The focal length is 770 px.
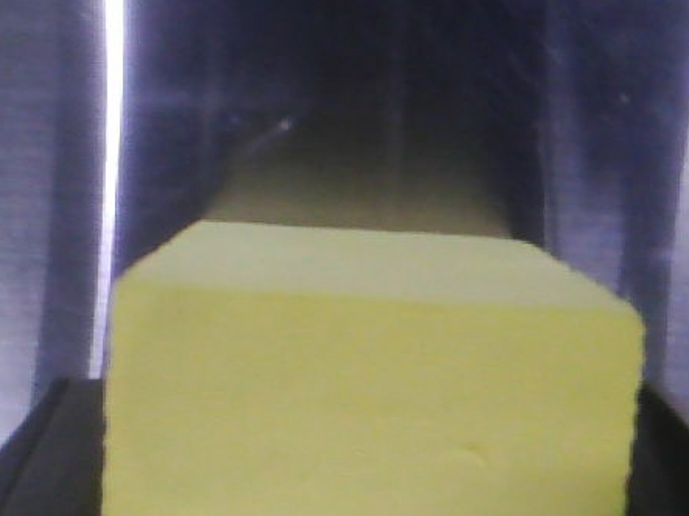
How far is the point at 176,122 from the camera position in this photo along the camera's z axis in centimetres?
14.3

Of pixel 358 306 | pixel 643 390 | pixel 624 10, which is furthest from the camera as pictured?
pixel 624 10

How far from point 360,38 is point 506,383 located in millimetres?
83

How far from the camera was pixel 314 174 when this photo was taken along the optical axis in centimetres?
14.4

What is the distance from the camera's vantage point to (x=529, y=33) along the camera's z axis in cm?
13.9

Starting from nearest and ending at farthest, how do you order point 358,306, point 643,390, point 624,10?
point 358,306 → point 643,390 → point 624,10

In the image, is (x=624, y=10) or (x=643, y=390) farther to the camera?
(x=624, y=10)

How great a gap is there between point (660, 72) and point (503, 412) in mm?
91

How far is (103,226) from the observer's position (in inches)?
5.84

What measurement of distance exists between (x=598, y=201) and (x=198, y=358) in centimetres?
9.5

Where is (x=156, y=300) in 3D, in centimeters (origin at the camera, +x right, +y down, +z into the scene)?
(-1.8, 0.4, 7.6)

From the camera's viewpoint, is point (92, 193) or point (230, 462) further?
point (92, 193)

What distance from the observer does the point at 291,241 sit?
0.107 meters

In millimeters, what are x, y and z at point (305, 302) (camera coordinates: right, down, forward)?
(-4, 4, 76)

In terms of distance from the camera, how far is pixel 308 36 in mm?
140

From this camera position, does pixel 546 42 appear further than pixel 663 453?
Yes

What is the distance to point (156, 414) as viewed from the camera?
77 millimetres

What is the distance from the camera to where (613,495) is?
0.081m

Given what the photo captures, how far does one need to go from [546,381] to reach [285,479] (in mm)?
28

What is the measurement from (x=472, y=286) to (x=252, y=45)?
7.7cm

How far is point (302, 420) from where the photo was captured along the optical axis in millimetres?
76

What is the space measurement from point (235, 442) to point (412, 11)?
91mm

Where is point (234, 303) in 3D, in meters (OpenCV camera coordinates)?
(-0.011, 0.005, 0.076)
